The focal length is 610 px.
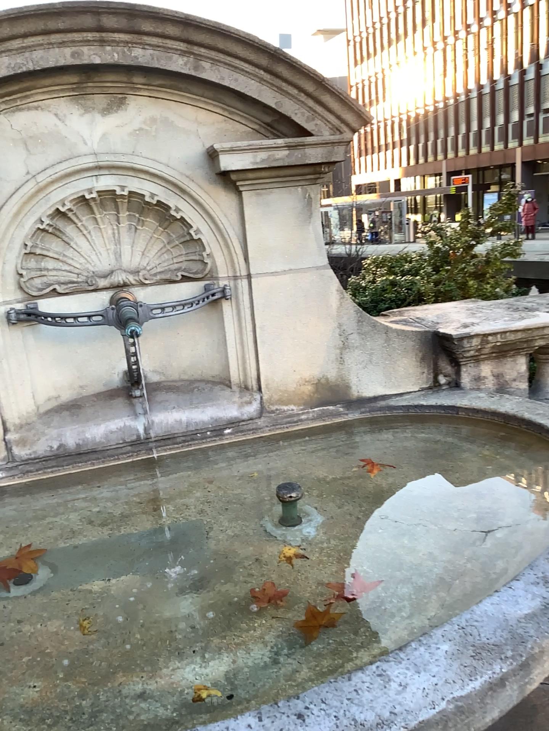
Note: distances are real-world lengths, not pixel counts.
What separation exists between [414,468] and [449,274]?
5.19 feet

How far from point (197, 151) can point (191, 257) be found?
1.24ft

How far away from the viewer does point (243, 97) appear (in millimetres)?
2029

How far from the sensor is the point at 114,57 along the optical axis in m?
1.76

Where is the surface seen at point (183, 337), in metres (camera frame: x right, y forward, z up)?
(-0.34, 2.31, 0.08)

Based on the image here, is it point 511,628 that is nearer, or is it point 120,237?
point 511,628

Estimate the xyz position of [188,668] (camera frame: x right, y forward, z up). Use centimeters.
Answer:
(-18, 127, -65)

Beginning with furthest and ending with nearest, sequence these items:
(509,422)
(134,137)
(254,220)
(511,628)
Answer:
(509,422), (254,220), (134,137), (511,628)

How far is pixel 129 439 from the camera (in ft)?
7.27

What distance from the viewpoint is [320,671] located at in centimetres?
109

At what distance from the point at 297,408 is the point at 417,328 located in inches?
22.7

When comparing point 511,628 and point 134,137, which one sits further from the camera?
point 134,137

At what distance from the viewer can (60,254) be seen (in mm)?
2109

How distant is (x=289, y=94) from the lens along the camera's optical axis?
1.97 meters

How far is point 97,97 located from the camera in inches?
77.3

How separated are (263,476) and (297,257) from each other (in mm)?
854

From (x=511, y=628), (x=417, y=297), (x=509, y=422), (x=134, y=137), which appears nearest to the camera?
(x=511, y=628)

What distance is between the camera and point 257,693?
1095 millimetres

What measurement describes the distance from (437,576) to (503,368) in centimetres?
146

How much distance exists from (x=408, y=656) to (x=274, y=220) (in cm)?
153

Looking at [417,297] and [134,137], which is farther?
[417,297]

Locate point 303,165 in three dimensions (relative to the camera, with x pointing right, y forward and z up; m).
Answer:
(0.10, 2.11, 0.67)

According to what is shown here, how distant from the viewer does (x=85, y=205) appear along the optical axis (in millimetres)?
2104
